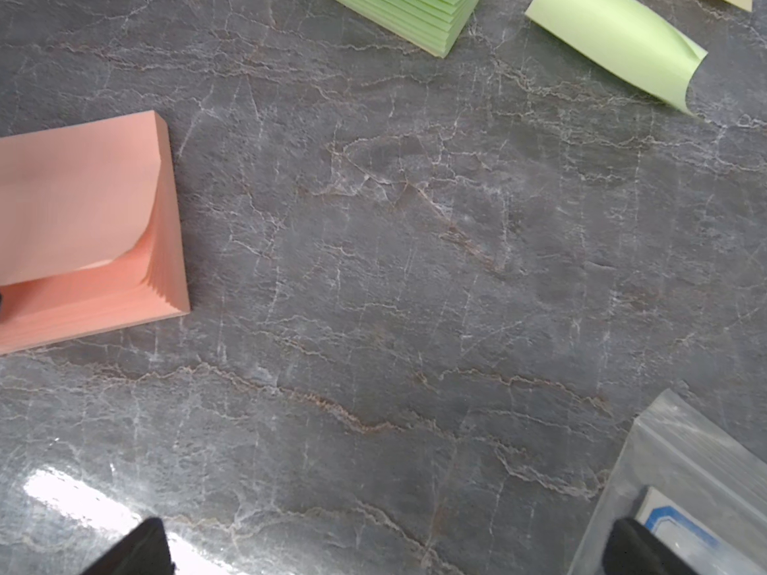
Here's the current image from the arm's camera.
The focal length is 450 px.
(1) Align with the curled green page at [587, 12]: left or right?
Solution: right
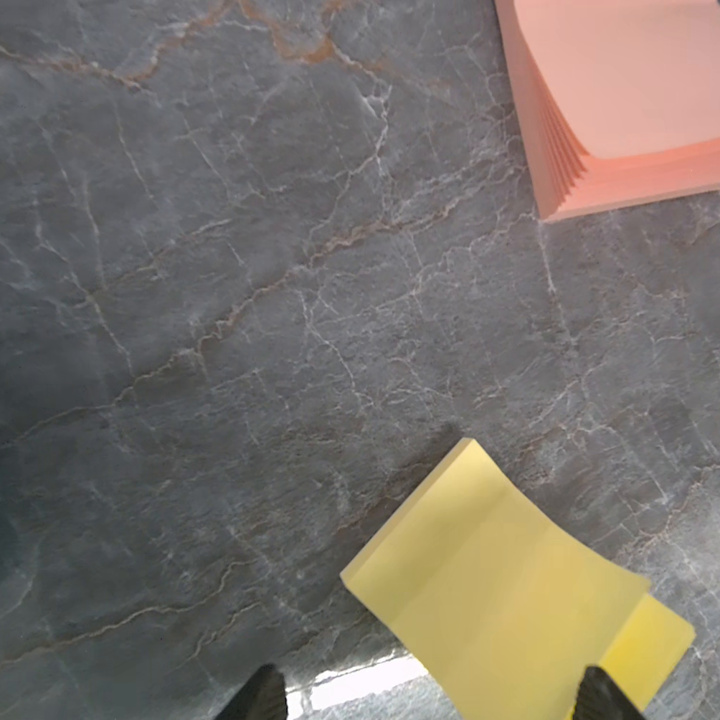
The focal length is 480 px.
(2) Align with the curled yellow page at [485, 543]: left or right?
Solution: right
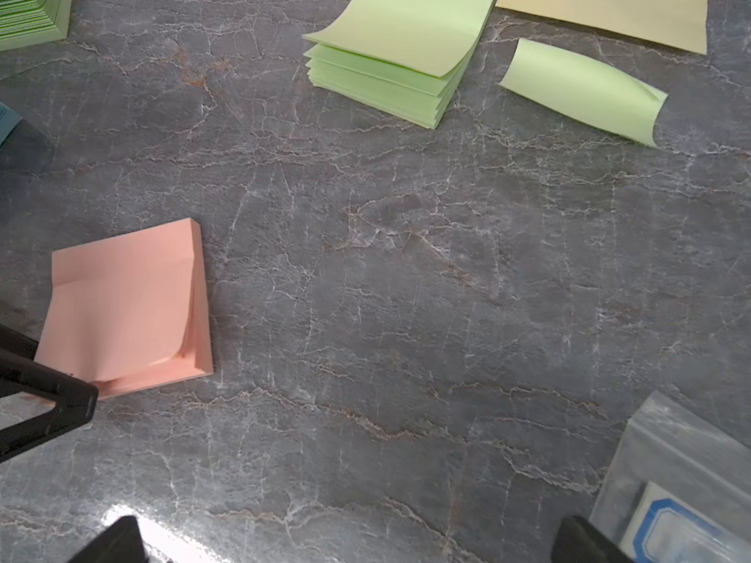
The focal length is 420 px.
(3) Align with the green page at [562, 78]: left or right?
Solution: right
